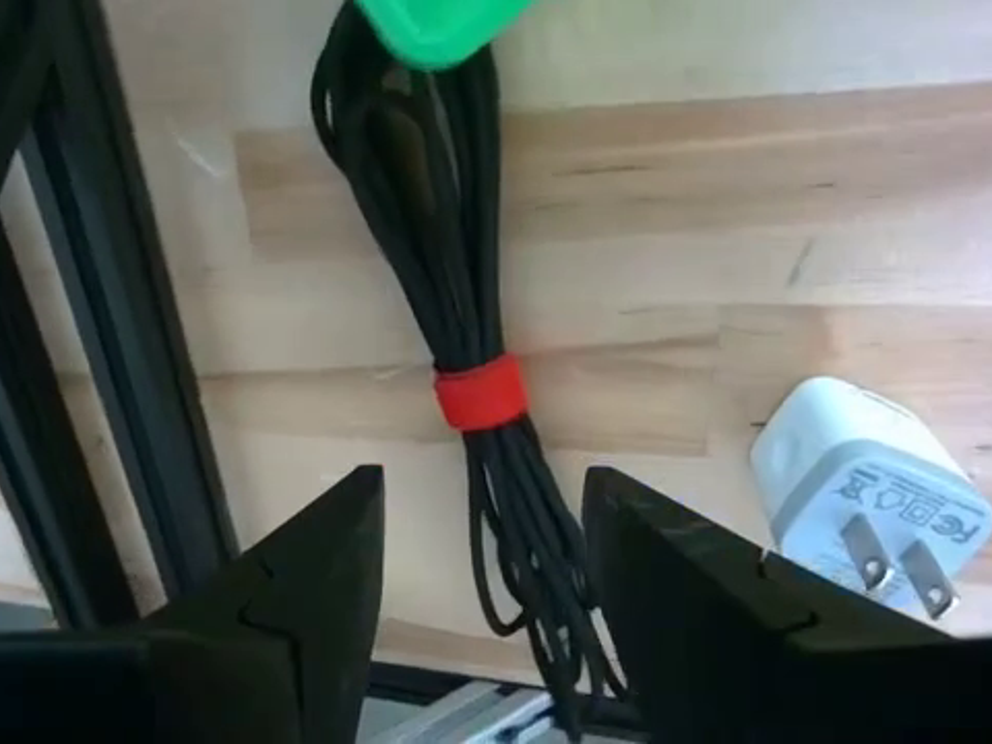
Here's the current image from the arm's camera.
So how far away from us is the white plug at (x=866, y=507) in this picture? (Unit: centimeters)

13.5

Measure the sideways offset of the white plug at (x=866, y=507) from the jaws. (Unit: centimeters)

right 8.0

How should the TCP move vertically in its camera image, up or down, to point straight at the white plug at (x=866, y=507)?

down

